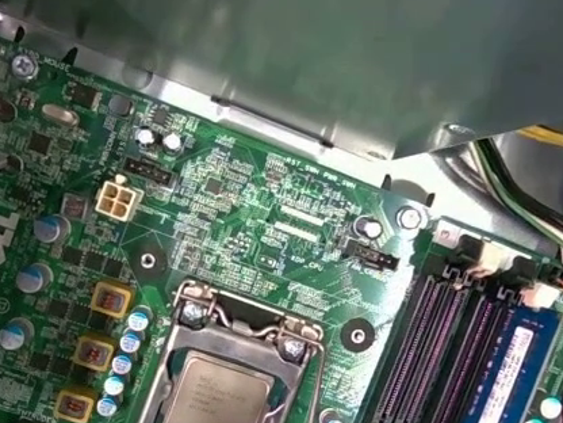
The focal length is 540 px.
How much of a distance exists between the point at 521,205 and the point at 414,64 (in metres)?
0.112

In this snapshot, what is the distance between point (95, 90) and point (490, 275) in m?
0.141

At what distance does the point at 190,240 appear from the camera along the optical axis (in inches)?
6.96

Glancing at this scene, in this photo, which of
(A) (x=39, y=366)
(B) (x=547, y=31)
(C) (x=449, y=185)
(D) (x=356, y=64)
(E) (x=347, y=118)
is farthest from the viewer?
(C) (x=449, y=185)

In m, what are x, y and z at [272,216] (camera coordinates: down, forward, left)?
(0.002, 0.180, 0.003)

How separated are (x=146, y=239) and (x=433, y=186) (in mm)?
103

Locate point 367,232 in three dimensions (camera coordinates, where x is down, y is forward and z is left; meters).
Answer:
(0.007, 0.175, -0.028)

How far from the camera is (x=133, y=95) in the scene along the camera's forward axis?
0.572ft

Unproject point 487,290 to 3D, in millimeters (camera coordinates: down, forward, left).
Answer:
(27, 178, -69)

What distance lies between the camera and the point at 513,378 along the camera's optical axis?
0.165 metres

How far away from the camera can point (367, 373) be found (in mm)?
184

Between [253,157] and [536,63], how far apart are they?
113 mm

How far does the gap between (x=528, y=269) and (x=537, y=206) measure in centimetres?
2.8

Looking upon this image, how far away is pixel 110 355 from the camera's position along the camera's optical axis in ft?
0.546

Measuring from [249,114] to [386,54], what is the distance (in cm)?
9.6

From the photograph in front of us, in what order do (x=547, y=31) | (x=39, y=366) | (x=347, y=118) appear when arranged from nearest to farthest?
(x=547, y=31), (x=347, y=118), (x=39, y=366)

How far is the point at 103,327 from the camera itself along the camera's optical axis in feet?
0.563

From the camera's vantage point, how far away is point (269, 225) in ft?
0.590

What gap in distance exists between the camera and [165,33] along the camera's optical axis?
0.428 ft

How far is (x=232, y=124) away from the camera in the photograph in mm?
183

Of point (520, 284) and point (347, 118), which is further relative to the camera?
point (520, 284)

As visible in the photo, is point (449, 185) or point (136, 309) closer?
point (136, 309)

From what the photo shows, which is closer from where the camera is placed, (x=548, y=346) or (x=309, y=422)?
(x=548, y=346)
